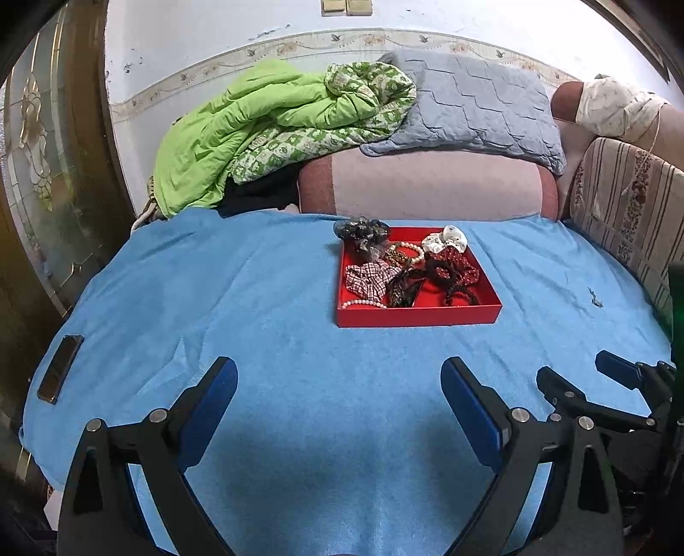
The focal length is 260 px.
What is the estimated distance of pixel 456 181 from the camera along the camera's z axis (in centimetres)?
60.1

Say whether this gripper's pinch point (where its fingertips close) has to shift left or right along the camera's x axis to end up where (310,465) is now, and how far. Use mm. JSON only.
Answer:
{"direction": "left", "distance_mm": 28}

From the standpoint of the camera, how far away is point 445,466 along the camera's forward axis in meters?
0.192

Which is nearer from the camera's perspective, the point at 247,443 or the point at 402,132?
the point at 247,443

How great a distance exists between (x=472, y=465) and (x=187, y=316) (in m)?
0.439

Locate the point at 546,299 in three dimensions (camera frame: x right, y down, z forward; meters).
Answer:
(0.366, 0.025, 0.359)

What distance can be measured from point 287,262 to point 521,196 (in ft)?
2.176

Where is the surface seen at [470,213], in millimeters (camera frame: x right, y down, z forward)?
(356, -196, 636)

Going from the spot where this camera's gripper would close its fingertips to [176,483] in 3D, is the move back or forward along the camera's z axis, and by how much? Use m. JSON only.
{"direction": "back", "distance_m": 0.090}

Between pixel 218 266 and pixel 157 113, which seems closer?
pixel 218 266

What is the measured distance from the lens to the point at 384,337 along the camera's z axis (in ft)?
1.111

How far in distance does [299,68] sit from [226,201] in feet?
1.722

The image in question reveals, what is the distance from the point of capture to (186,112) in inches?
28.94

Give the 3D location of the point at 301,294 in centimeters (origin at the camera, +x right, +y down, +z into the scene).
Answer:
(-6.1, 1.5, 41.3)

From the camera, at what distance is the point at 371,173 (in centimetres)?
61.7

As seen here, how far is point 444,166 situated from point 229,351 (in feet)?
2.105

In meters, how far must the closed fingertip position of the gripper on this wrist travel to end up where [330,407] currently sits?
0.161

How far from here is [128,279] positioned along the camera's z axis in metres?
0.450

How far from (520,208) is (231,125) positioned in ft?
2.787

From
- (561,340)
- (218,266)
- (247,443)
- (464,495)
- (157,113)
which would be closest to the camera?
(464,495)

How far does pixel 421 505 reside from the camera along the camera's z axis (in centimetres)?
16.4

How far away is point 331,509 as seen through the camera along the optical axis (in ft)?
0.552

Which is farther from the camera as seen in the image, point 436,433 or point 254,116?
point 254,116

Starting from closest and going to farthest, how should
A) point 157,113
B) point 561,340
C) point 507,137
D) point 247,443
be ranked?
point 247,443 → point 561,340 → point 507,137 → point 157,113

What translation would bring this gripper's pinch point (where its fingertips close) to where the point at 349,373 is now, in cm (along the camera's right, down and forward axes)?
(1.1, 6.8, 16.6)

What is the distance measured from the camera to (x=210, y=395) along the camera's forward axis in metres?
0.083

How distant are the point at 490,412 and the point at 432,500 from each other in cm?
18.3
